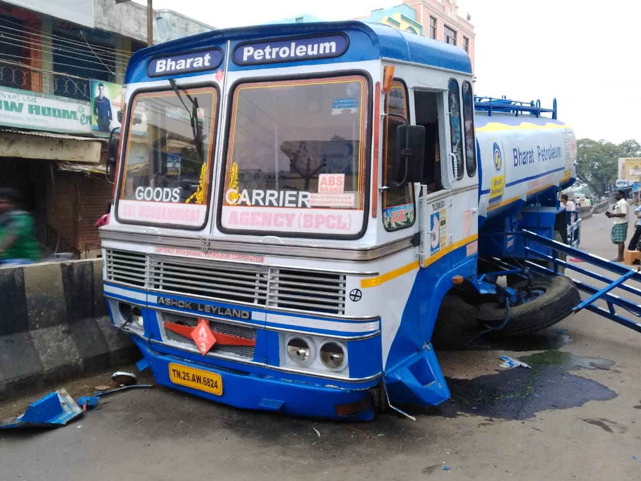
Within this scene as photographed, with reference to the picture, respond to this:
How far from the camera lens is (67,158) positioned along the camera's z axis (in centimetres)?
1342

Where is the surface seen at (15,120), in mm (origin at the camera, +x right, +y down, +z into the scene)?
(-6473, -2545, 12580)

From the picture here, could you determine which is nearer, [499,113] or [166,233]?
[166,233]

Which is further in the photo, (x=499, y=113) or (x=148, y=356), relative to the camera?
(x=499, y=113)

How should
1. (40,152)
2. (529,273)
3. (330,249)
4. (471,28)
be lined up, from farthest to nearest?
1. (471,28)
2. (40,152)
3. (529,273)
4. (330,249)

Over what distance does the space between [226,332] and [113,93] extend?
12.7 metres

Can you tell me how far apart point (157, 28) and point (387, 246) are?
50.0 ft

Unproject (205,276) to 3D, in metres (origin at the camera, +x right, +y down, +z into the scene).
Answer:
(-0.80, 0.25, 4.20)

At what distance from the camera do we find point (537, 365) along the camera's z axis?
627 cm

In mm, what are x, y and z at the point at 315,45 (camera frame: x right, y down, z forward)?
(-33, -1318, 4073)

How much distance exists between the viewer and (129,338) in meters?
5.68

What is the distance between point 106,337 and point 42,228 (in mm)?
10993

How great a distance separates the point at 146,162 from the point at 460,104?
270 cm

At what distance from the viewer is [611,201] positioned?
47738 millimetres

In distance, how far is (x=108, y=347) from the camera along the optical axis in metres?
5.49

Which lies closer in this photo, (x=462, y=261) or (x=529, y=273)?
(x=462, y=261)

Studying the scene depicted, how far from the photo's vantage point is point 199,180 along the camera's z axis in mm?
4371

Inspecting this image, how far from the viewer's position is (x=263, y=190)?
4.12 m

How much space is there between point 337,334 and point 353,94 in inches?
61.0

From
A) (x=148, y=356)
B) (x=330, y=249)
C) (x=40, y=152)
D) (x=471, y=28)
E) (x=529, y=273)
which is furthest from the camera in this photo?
(x=471, y=28)

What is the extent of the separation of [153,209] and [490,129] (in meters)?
4.09

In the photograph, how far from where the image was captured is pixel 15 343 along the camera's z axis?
478cm

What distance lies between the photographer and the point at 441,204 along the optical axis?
4837 millimetres
